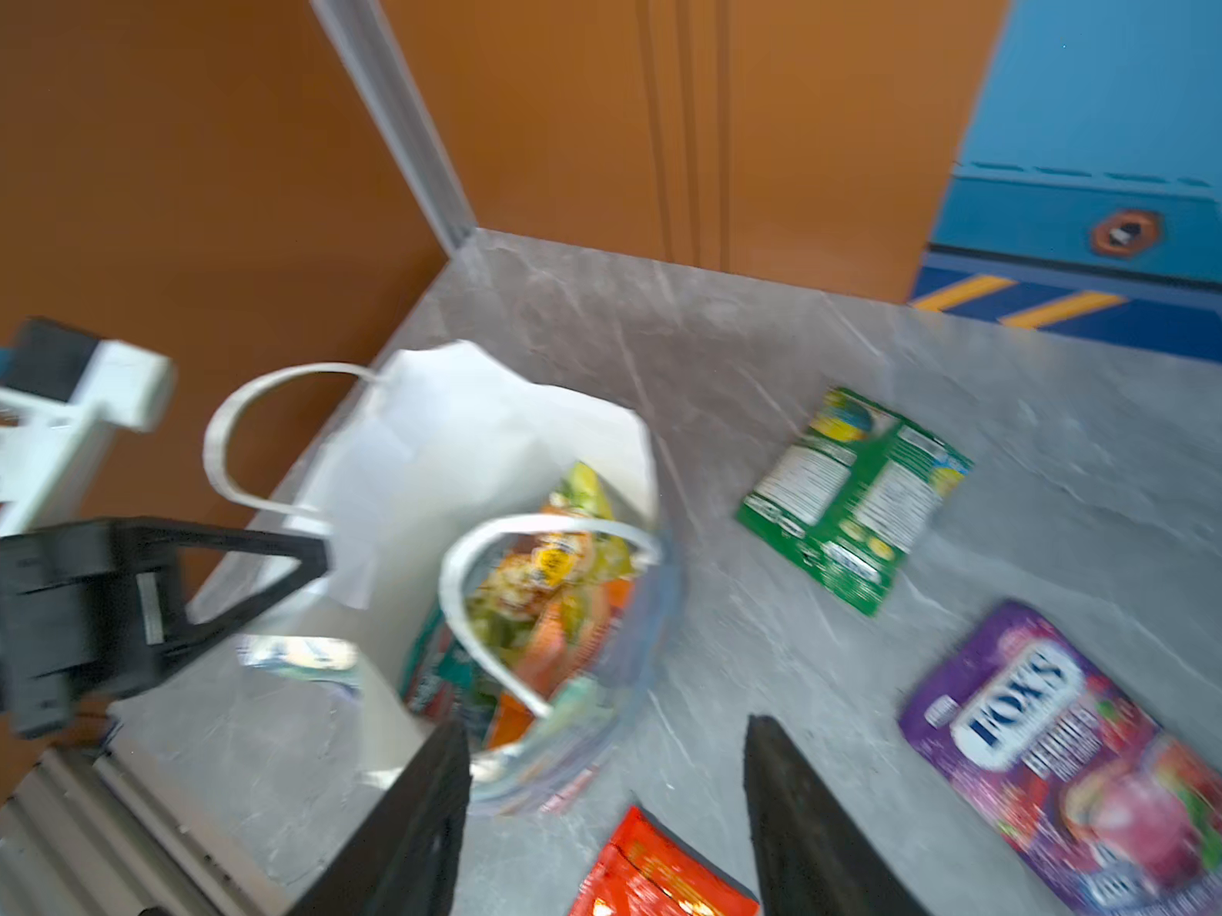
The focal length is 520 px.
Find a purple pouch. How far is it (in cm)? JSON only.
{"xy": [1083, 768], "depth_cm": 33.0}
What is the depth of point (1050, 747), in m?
0.340
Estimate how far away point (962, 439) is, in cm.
47.8
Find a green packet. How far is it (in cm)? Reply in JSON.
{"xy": [856, 495], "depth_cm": 43.8}
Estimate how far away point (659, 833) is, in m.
0.373
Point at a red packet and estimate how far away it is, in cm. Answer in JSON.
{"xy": [652, 880], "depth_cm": 35.7}
